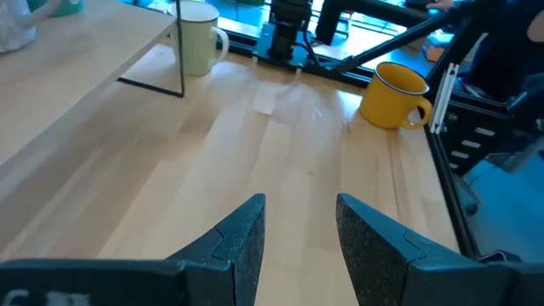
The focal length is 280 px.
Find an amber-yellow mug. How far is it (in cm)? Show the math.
Location: (399, 100)
Edges: (367, 88), (431, 109)
Span in the image = sqrt((431 - 367)**2 + (109 - 88)**2) = 67 px
Real span ~ 12.9 cm
Distance = focal length * real span / span in the image = 280 * 12.9 / 67 = 53.9 cm
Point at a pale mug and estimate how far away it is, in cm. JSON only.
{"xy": [199, 13], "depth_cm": 51.4}
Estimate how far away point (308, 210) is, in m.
0.41
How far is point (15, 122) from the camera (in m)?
0.24
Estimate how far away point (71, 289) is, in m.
0.04
